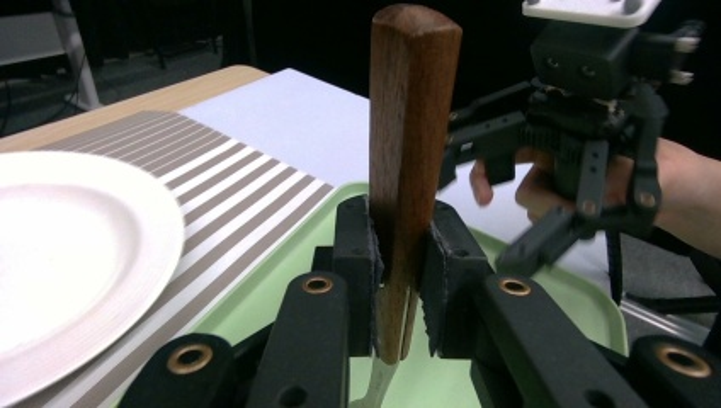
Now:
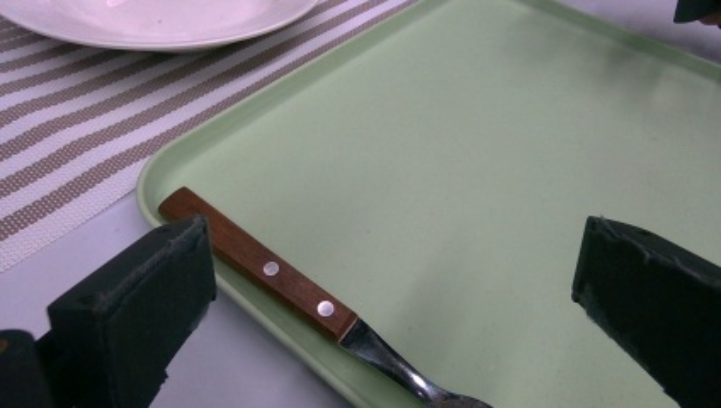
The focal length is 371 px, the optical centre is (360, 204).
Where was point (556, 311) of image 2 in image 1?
out of view
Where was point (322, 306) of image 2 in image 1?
out of view
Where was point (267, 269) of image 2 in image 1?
out of view
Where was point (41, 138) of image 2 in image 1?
out of view
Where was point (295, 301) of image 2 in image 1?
out of view
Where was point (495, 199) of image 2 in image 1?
out of view
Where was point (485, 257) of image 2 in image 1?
out of view
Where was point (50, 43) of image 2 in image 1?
out of view
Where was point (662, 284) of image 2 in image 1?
on the gripper
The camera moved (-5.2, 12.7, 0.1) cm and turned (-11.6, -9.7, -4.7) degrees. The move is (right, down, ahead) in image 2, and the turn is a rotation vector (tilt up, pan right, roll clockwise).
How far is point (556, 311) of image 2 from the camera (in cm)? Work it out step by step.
In image 1: out of view, so can't triangulate
Depth ≈ 16.4 cm
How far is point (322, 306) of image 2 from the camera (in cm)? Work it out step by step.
In image 1: out of view, so can't triangulate
Depth ≈ 14.3 cm
